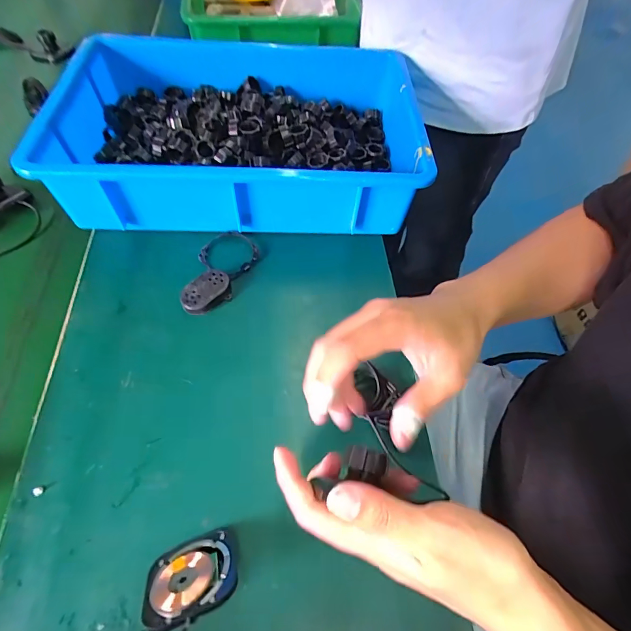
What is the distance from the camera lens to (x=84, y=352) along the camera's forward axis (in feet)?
1.187

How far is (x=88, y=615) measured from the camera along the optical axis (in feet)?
0.851

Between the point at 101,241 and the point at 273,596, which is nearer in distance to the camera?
the point at 273,596

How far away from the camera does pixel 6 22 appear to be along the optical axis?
1.082 metres

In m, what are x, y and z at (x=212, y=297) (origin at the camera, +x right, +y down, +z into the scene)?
(-0.106, -0.018, 0.390)

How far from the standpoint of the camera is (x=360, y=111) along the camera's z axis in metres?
0.558

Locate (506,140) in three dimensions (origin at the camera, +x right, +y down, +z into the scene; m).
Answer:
(0.288, -0.263, 0.573)

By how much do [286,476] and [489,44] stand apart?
0.559 m

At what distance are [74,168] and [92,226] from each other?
3.38 inches

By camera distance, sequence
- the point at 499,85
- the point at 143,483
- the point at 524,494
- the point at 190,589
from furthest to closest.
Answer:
1. the point at 499,85
2. the point at 524,494
3. the point at 143,483
4. the point at 190,589

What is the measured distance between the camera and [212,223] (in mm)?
439

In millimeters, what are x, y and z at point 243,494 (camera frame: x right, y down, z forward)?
(-58, 145, 304)

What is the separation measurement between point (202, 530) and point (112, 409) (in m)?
0.131

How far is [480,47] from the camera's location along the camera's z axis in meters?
0.486

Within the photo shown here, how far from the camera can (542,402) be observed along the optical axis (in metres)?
0.349

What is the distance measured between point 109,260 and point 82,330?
0.294 feet

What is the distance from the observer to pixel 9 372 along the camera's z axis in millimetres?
353

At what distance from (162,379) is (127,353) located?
0.045 meters

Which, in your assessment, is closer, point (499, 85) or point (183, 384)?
point (183, 384)

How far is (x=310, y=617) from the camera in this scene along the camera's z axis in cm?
26.6

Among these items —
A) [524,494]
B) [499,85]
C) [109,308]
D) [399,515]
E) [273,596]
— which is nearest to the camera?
[399,515]

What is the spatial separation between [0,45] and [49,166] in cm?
54.2

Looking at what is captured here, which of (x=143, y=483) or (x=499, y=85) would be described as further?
(x=499, y=85)
